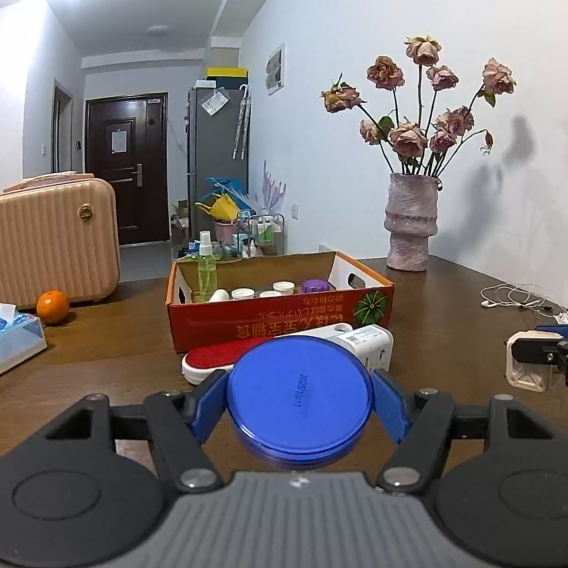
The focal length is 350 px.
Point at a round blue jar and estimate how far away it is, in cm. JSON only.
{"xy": [298, 394], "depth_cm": 13.4}
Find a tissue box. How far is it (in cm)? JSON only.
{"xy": [4, 344], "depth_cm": 34.7}
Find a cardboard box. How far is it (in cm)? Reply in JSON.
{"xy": [361, 300], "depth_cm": 50.1}
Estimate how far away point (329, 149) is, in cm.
165.1
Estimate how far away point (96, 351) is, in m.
0.435
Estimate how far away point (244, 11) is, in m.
2.469
